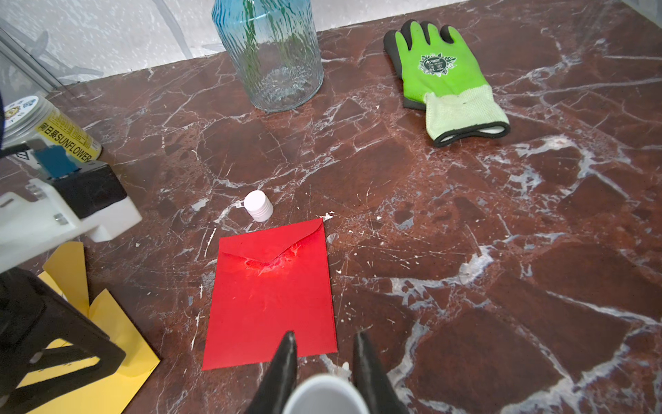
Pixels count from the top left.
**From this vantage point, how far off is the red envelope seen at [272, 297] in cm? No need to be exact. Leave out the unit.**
20

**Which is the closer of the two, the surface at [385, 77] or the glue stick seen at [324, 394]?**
glue stick seen at [324, 394]

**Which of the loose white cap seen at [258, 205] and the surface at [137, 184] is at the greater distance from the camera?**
surface at [137, 184]

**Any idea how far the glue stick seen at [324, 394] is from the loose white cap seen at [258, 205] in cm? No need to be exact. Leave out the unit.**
18

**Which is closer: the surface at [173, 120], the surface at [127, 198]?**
surface at [127, 198]

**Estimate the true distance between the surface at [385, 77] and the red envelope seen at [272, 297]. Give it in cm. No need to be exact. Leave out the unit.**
31

